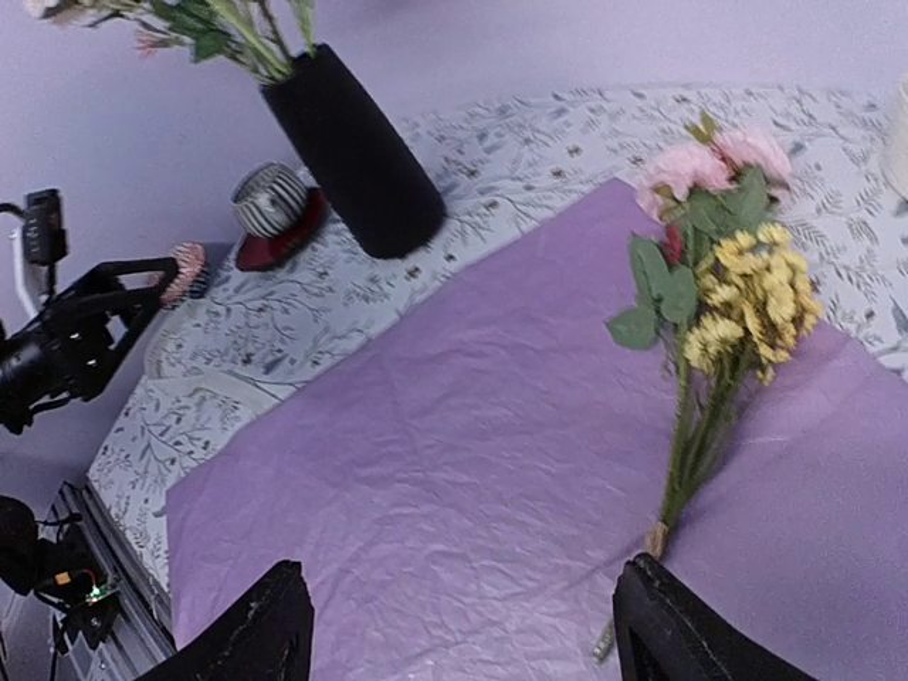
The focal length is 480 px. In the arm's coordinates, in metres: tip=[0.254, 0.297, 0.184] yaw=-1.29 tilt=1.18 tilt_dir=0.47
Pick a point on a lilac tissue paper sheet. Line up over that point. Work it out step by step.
Lilac tissue paper sheet: pixel (461, 481)
Spot straight below the gripper: (601, 627)
Error right in the picture ≈ -0.078 m
Error up in the picture ≈ 0.104 m
Picture right, in the arm's axes = (cos(yaw), sin(yaw)) = (cos(-1.29), sin(-1.29)) = (0.277, -0.961)
Picture up, in the arm's axes = (-sin(yaw), cos(yaw)) = (0.961, 0.277)
Move = error right * picture right + error up * picture up = -0.078 * (0.277, -0.961) + 0.104 * (0.961, 0.277) = (0.078, 0.104) m
Goal = tip + move = (0.254, 0.297) + (0.078, 0.104) = (0.332, 0.401) m
Length of the move = sqrt(0.078^2 + 0.104^2) = 0.130 m
Lined up before moving (within 0.02 m)? 0.130 >= 0.02, so no
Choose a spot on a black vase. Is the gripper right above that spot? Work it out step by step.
Black vase: pixel (379, 190)
Spot straight below the gripper: (601, 627)
Error right in the picture ≈ -0.118 m
Error up in the picture ≈ 0.356 m
Picture right, in the arm's axes = (cos(yaw), sin(yaw)) = (cos(-1.29), sin(-1.29)) = (0.277, -0.961)
Picture up, in the arm's axes = (-sin(yaw), cos(yaw)) = (0.961, 0.277)
Move = error right * picture right + error up * picture up = -0.118 * (0.277, -0.961) + 0.356 * (0.961, 0.277) = (0.309, 0.212) m
Goal = tip + move = (0.254, 0.297) + (0.309, 0.212) = (0.563, 0.509) m
Length of the move = sqrt(0.309^2 + 0.212^2) = 0.375 m
Lined up (within 0.02 m)? 0.375 >= 0.02, so no
